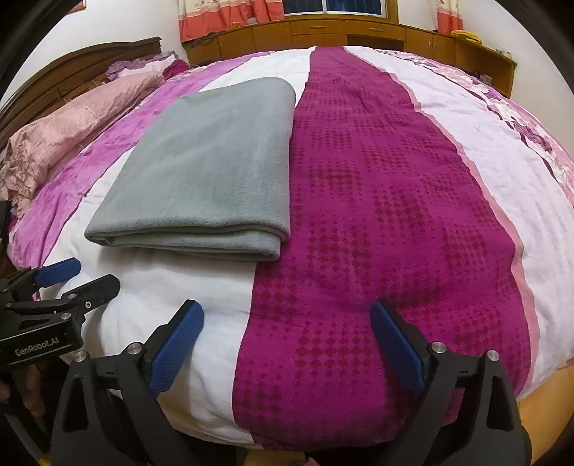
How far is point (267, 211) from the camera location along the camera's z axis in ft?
0.34

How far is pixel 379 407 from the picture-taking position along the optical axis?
0.07 m

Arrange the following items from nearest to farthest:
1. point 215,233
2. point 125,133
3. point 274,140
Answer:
1. point 215,233
2. point 274,140
3. point 125,133

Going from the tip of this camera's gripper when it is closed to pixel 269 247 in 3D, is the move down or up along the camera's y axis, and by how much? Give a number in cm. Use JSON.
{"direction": "up", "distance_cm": 3.3}

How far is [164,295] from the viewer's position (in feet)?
0.35

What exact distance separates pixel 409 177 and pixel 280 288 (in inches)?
4.67

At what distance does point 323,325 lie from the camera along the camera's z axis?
0.09m

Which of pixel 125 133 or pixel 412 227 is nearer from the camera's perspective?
pixel 412 227

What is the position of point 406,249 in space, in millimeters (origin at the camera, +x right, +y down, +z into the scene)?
(65, 5, 107)

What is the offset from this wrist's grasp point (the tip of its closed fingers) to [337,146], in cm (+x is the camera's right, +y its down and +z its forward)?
(4.1, -11.6, 4.0)

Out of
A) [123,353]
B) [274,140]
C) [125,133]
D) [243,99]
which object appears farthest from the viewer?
[125,133]

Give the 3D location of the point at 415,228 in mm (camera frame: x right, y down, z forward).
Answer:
(76, -7, 113)

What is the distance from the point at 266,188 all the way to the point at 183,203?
0.152 ft

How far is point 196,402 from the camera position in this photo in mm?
78

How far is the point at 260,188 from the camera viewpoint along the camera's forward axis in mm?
107

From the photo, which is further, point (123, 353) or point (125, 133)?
point (125, 133)

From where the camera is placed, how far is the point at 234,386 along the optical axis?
8.0 cm

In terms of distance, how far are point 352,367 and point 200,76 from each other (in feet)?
3.30

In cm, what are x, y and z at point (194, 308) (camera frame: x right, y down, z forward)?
(-4.3, 3.2, 9.4)

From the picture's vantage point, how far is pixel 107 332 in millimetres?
93

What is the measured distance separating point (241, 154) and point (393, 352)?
0.13 meters

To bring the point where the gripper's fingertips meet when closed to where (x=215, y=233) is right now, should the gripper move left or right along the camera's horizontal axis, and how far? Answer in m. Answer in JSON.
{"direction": "left", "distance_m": 0.036}

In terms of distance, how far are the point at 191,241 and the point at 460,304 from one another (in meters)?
0.14

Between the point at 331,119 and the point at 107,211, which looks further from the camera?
the point at 331,119

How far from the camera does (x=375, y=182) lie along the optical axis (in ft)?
0.46

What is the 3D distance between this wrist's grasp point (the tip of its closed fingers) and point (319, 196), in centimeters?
6.8

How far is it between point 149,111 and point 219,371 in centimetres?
67.6
